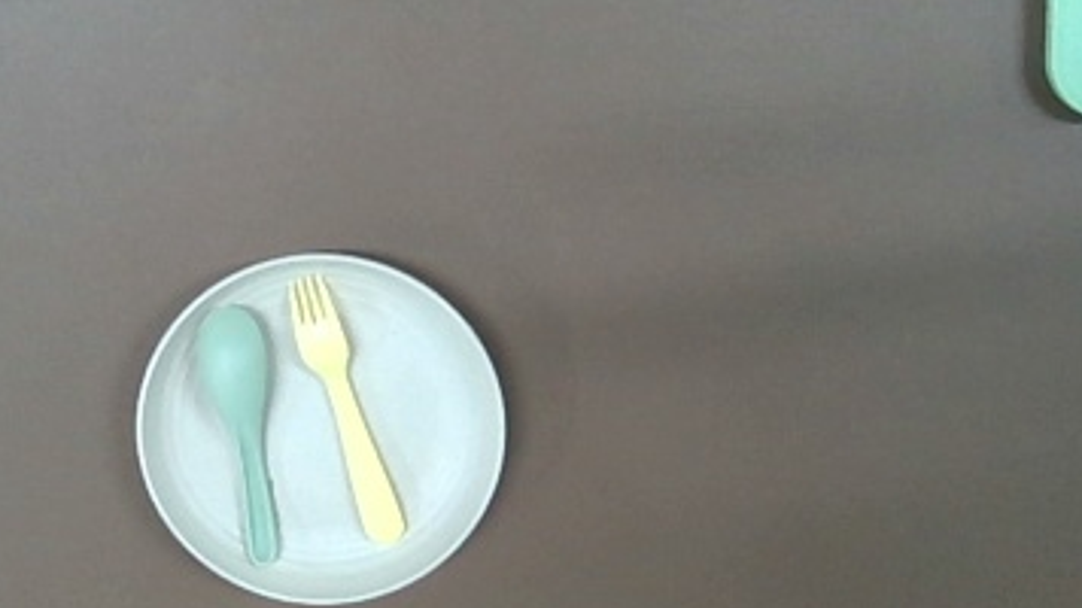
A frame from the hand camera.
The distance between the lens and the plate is 651 mm.
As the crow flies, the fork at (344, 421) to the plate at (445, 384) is 59 mm.
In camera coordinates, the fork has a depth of 651 mm.
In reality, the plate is 200 mm wide.
